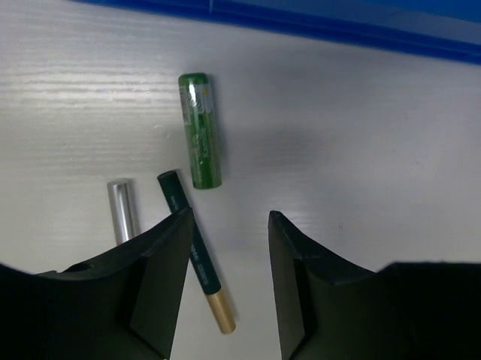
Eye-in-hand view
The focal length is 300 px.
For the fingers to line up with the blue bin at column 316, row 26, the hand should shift 4.7 cm right.
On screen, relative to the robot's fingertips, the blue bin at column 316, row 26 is higher.
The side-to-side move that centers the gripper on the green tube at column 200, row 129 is 1.8 cm left.
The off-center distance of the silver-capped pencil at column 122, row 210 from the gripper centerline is 6.9 cm left.
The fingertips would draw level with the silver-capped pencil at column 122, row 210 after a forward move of 2.1 cm.
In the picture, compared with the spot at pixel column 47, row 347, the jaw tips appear higher.
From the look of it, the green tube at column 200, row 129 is 17.1 cm from the camera.
